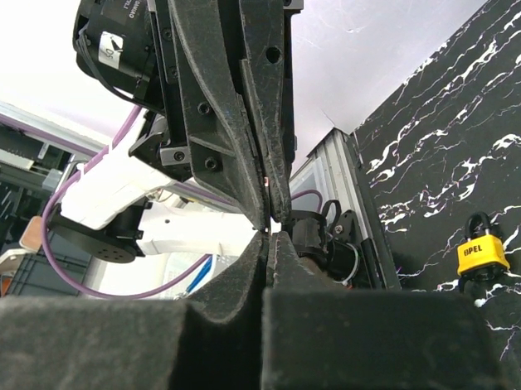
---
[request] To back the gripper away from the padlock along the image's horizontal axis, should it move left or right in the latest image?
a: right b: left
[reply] b: left
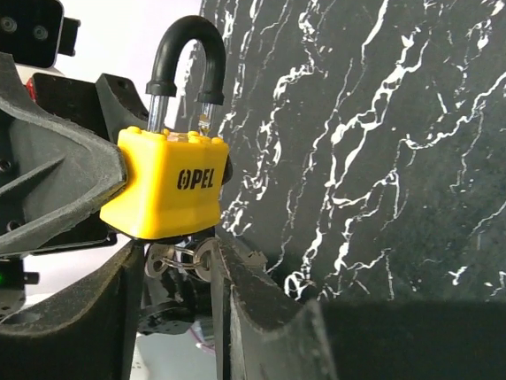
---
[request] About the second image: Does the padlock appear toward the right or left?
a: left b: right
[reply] a: left
